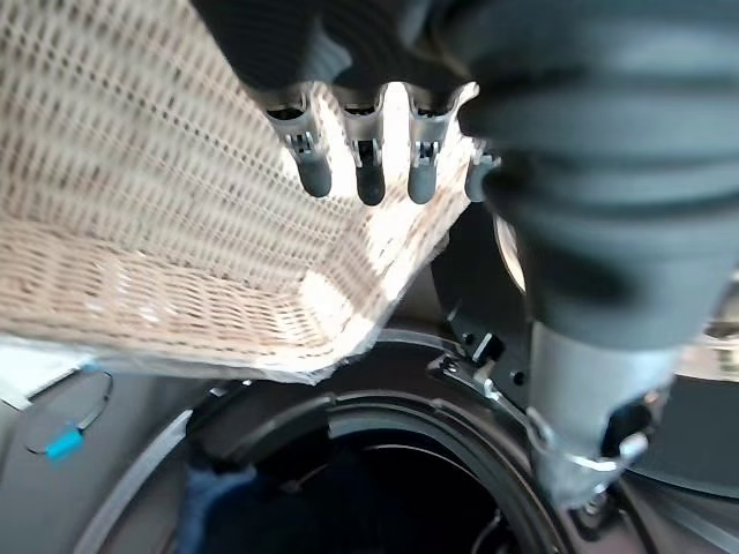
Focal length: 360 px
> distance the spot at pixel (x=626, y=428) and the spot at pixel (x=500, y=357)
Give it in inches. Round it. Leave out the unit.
9
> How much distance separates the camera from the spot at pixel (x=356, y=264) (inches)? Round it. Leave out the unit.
10
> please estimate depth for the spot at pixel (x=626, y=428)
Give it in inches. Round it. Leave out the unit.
3
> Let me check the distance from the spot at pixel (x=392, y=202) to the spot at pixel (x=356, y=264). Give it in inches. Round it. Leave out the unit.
2
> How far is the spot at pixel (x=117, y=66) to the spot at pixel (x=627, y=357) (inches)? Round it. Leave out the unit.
9
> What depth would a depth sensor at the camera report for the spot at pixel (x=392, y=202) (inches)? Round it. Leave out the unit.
10
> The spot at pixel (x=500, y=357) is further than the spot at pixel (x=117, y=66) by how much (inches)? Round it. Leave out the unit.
5
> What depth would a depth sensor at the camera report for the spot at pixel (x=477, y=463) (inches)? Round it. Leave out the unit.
13
